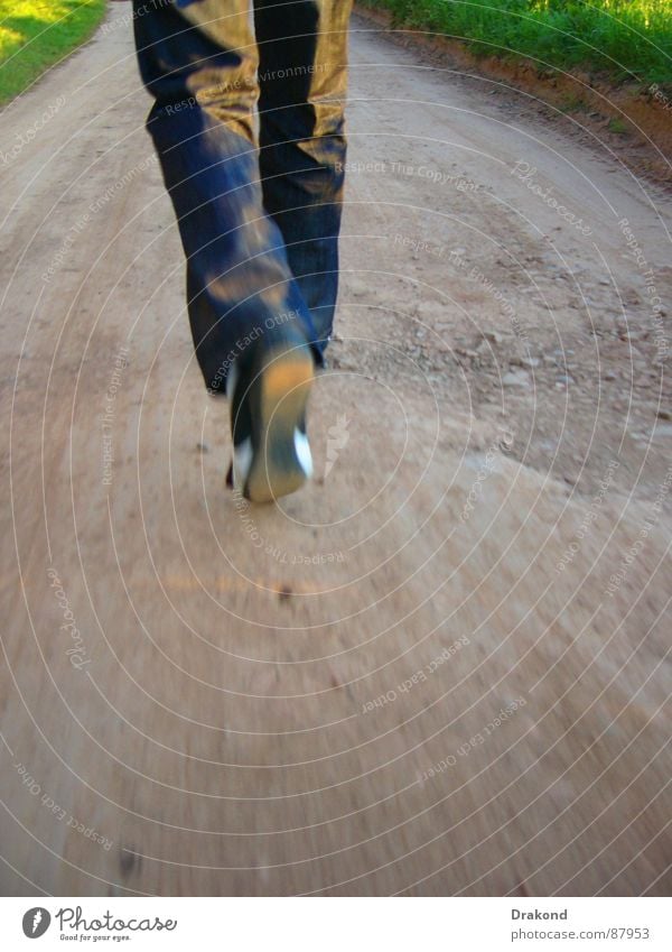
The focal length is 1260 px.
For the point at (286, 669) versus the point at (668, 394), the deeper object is the point at (668, 394).
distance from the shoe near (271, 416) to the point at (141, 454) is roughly 0.56m
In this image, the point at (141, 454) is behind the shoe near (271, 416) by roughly 0.48m.
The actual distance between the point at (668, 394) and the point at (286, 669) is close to 1.24m.
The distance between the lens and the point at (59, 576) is 2.12m.
